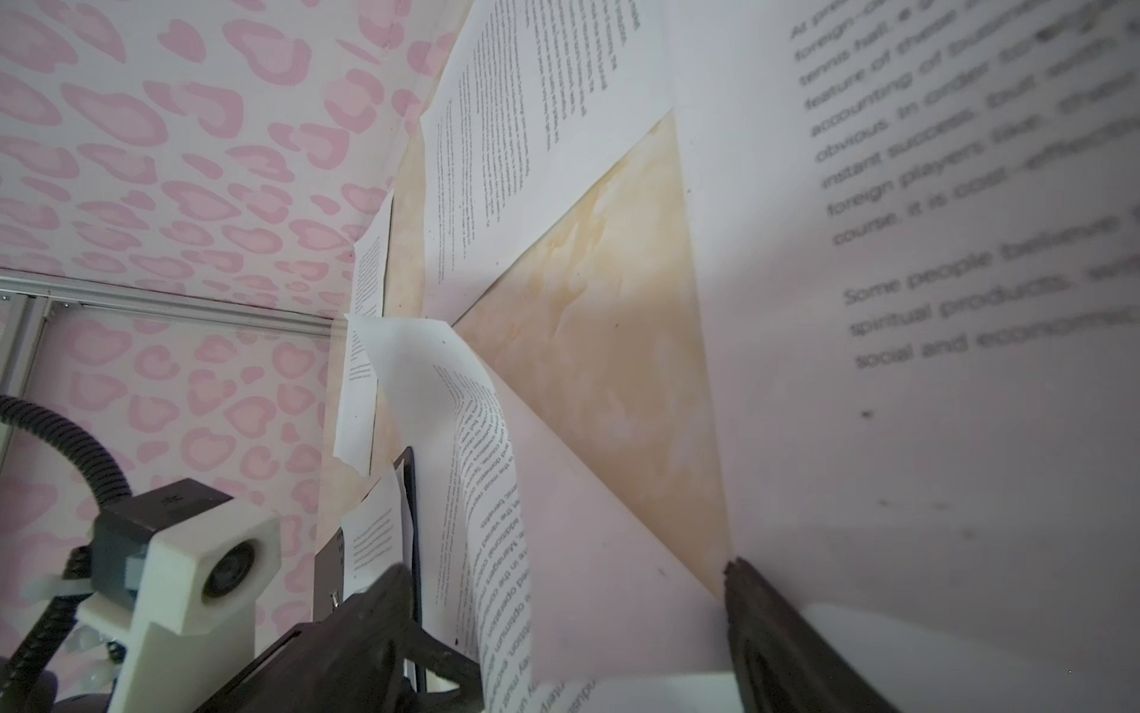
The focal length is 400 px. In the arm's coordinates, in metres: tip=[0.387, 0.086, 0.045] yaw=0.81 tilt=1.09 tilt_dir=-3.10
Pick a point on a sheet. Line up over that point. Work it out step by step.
Sheet: at (552, 92)
Going straight down, the gripper lands at: (662, 559)
Error right in the picture ≈ -0.053 m
Error up in the picture ≈ 0.183 m
Picture right, in the arm's axes = (cos(yaw), sin(yaw)) = (cos(0.81), sin(0.81)) = (0.689, 0.724)
Picture up, in the arm's axes = (-sin(yaw), cos(yaw)) = (-0.724, 0.689)
Move = error right × picture right + error up × picture up = -0.053 × (0.689, 0.724) + 0.183 × (-0.724, 0.689) = (-0.169, 0.088) m
Target = tip + move = (0.387, 0.086) + (-0.169, 0.088) = (0.218, 0.174) m
Length of the move = √((-0.169)² + 0.088²) = 0.191 m
Lined up before moving (within 0.02 m)? 0.191 ≥ 0.02, so no
